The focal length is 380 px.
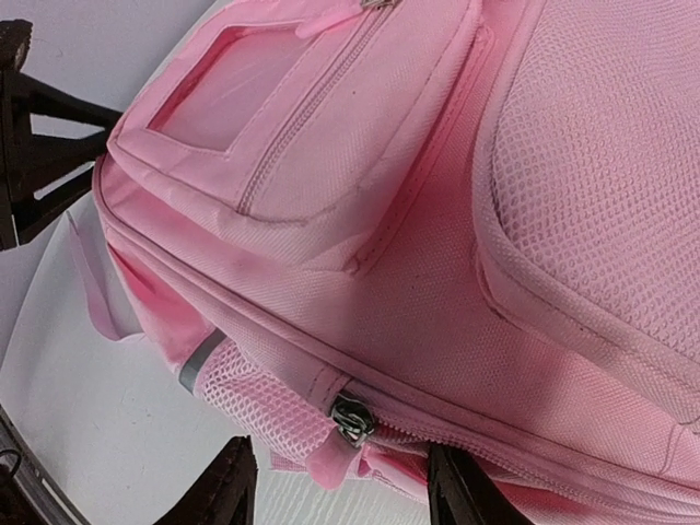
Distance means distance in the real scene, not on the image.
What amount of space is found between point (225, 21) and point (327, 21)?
7.0cm

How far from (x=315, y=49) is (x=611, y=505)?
6.57 inches

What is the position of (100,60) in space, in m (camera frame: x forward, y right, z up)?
(0.342, -0.291, 0.243)

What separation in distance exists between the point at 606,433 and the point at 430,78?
107mm

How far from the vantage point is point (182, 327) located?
159mm

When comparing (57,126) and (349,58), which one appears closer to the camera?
(349,58)

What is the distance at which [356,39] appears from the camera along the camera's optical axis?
11.0 centimetres

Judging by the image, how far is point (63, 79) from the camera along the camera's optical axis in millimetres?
309

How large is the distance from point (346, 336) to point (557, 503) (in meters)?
0.074

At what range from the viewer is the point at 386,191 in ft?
0.309

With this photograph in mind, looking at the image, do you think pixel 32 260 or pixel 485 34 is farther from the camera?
pixel 32 260

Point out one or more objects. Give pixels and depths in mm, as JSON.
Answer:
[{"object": "metal zipper slider", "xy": [352, 418], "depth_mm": 85}]

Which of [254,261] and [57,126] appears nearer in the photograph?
[254,261]

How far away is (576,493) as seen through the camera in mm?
67

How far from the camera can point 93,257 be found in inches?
12.08

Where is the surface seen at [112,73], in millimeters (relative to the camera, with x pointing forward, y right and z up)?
(364, -284, 234)

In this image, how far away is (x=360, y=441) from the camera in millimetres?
87

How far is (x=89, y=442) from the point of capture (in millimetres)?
239
